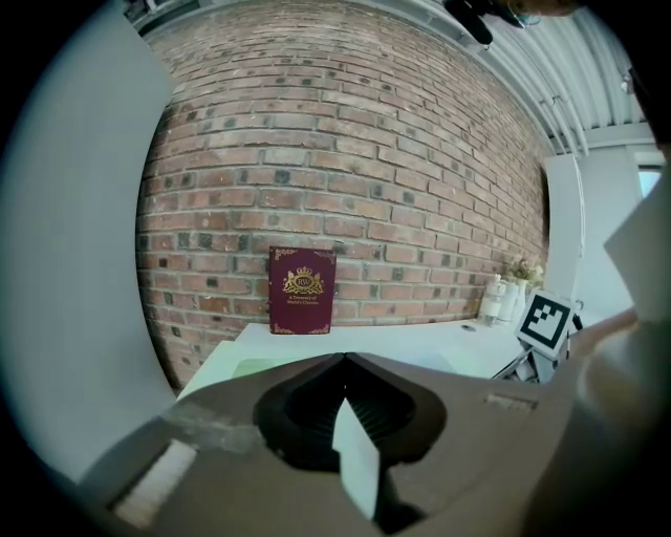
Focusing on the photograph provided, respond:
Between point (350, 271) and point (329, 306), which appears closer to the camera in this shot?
point (329, 306)

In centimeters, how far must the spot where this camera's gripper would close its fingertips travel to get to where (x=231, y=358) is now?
21.5

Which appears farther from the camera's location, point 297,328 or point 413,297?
point 413,297

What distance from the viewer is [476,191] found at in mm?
462

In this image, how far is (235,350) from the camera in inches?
8.55

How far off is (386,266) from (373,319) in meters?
0.167

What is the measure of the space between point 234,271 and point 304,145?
0.384 meters

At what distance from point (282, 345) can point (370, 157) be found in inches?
21.33

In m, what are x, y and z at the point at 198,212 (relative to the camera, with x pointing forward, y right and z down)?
(0.332, -0.379, -0.159)

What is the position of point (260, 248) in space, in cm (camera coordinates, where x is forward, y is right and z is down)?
(38.2, -20.1, -5.9)

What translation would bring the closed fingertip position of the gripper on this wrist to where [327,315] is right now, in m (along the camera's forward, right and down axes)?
(0.283, -0.036, 0.060)

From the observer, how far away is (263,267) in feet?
1.284

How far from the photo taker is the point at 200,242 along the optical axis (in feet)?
1.139

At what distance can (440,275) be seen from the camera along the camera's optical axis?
49.1 cm

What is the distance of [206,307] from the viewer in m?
0.376

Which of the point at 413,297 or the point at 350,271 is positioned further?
the point at 413,297

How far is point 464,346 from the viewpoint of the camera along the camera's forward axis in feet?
1.172

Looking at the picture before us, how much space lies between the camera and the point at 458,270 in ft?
1.651

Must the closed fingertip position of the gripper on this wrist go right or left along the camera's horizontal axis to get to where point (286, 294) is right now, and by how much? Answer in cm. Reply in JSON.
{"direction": "left", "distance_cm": 13.1}

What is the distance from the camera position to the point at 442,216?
17.90 inches

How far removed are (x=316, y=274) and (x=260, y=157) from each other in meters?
0.341

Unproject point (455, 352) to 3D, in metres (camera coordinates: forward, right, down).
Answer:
(0.334, 0.310, 0.218)

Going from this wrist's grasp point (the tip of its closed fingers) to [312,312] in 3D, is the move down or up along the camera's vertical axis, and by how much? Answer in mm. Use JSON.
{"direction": "down", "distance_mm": 49}

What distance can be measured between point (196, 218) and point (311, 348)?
458 millimetres

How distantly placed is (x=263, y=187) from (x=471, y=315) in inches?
35.46
